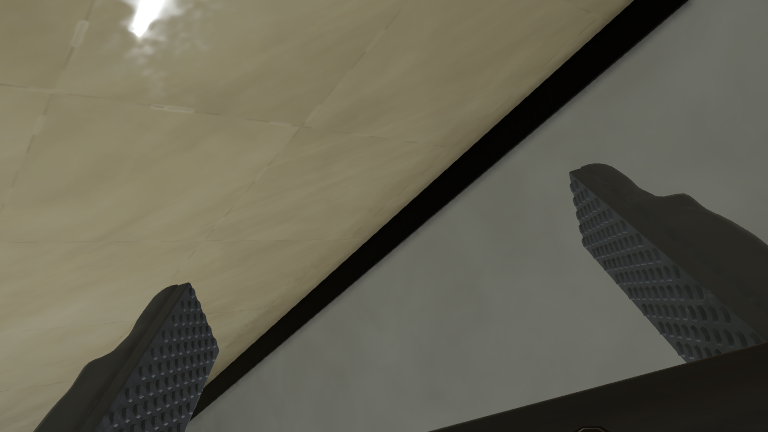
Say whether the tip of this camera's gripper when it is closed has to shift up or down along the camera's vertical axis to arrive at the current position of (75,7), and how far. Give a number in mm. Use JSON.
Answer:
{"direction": "up", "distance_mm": 387}

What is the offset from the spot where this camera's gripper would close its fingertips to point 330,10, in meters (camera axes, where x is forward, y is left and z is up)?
(1.201, 0.116, 0.457)

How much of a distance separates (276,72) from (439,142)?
743 mm

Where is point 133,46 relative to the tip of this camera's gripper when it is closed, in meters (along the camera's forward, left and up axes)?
(1.092, 0.498, 0.351)

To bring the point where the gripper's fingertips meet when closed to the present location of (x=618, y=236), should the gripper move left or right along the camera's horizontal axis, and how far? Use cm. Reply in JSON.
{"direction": "right", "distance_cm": 5.3}

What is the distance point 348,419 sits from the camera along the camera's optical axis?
2.732 meters

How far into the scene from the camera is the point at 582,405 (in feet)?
0.230

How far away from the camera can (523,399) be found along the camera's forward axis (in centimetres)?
206.1

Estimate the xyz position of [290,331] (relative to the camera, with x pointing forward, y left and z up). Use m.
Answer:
(3.039, 0.442, -0.546)

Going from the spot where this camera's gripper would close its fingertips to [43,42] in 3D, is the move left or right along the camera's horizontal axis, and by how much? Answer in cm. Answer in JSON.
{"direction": "left", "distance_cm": 63.2}

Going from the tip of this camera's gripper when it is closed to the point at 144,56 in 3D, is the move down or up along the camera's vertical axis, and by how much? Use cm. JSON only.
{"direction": "up", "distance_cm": 33.9}

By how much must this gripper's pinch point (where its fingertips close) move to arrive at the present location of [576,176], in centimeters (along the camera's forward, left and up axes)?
(-1.4, -5.0, 2.4)

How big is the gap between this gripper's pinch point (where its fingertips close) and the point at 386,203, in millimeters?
2186

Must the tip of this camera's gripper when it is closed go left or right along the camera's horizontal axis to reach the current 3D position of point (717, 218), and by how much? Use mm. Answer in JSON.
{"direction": "right", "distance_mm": 64}

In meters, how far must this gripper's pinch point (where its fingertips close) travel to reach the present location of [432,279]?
2.195

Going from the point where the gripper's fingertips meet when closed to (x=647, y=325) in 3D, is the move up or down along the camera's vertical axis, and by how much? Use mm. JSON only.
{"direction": "down", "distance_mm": 285}

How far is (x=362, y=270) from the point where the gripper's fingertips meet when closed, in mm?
2468

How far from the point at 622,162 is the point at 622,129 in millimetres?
93

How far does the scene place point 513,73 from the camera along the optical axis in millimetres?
1885

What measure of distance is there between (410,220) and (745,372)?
236.4 cm
